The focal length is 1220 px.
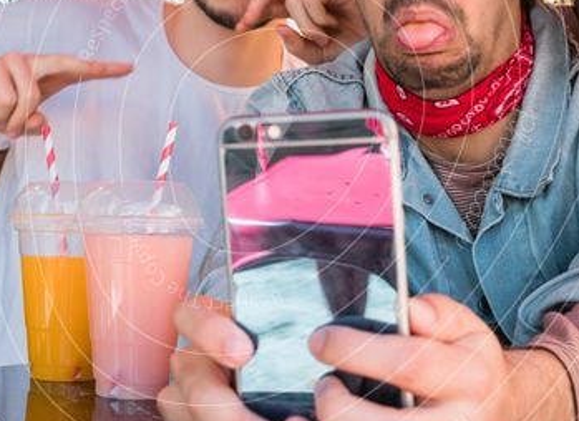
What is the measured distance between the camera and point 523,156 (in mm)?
1155

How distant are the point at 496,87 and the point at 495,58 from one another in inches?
2.1

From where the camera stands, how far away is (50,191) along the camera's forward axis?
42.8 inches

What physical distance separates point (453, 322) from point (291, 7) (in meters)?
0.80

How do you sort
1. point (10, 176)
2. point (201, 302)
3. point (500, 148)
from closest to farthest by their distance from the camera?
point (201, 302), point (500, 148), point (10, 176)

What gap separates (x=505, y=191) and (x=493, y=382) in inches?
19.4

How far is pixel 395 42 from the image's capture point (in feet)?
4.04

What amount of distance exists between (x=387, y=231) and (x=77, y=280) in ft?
1.60

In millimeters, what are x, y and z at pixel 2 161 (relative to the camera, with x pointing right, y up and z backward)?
(-397, 68, -1679)

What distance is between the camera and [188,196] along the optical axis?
1.05m

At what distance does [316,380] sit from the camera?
28.1 inches

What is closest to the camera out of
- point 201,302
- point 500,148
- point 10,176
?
point 201,302

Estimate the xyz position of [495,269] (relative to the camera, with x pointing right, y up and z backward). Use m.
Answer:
(0.20, -0.06, -1.17)

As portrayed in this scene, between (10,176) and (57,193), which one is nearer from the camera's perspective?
(57,193)

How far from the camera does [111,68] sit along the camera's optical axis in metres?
1.31

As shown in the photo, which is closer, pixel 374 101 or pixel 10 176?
pixel 374 101

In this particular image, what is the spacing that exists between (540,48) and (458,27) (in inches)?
3.5

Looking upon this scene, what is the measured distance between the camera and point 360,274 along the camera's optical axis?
0.69 m

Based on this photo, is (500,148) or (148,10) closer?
(500,148)

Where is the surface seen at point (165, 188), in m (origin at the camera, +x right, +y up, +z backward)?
(-0.10, 0.02, -1.02)

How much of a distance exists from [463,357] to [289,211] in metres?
0.13

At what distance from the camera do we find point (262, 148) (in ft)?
2.31

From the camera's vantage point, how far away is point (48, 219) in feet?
3.54
